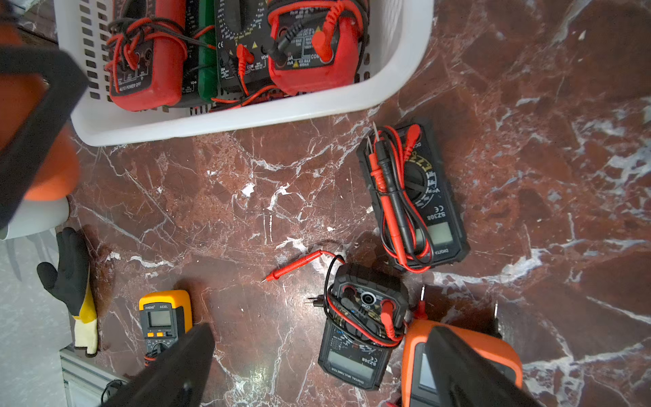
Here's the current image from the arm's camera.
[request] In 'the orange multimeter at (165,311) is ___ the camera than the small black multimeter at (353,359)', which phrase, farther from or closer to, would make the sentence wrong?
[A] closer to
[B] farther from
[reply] A
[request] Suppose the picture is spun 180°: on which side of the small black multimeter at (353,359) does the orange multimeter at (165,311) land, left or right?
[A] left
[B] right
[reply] B
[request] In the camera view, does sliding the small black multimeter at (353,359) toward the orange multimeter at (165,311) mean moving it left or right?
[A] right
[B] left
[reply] B
